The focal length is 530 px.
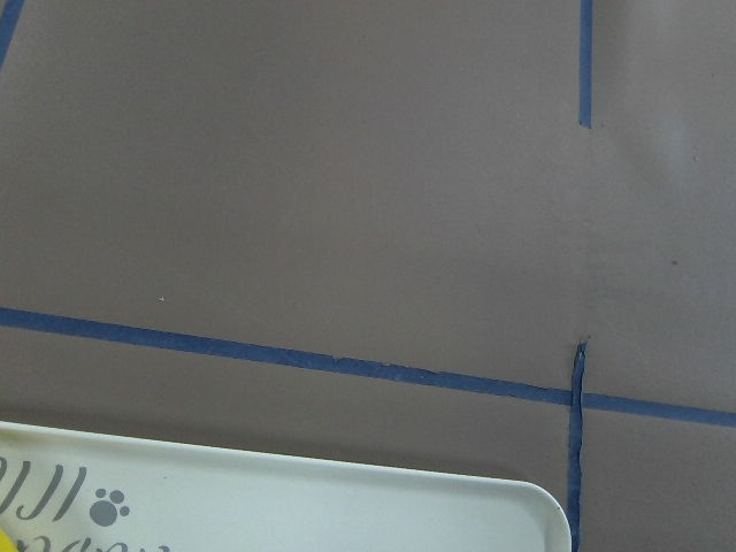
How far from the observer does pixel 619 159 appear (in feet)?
1.345

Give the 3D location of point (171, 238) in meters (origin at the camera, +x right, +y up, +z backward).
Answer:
(-0.120, 0.025, -0.328)

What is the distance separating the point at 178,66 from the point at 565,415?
1.133 ft

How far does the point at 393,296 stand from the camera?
13.75 inches

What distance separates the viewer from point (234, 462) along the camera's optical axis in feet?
0.998

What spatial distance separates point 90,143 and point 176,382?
157 mm

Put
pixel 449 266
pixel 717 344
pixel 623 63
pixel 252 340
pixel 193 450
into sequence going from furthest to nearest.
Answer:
pixel 623 63, pixel 717 344, pixel 449 266, pixel 252 340, pixel 193 450

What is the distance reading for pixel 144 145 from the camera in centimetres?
33.7

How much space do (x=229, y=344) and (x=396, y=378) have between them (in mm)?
105

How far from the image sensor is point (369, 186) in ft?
1.188

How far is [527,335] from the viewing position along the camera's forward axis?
36.3cm

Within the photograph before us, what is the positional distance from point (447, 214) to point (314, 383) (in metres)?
0.146

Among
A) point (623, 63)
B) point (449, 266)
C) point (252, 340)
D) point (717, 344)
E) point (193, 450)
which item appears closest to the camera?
point (193, 450)

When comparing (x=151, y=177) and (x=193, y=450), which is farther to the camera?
(x=151, y=177)

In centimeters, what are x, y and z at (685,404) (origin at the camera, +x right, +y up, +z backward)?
(22.4, -8.9, -37.7)

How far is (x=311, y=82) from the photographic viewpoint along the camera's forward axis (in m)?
0.370

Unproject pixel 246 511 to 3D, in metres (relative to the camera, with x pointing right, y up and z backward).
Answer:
(-0.069, -0.131, -0.301)

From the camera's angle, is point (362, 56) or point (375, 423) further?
point (362, 56)

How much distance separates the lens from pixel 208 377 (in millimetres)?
315

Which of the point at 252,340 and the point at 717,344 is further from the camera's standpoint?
the point at 717,344

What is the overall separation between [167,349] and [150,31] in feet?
0.691

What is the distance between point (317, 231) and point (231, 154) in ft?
0.246

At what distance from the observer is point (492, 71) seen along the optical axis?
1.323 ft
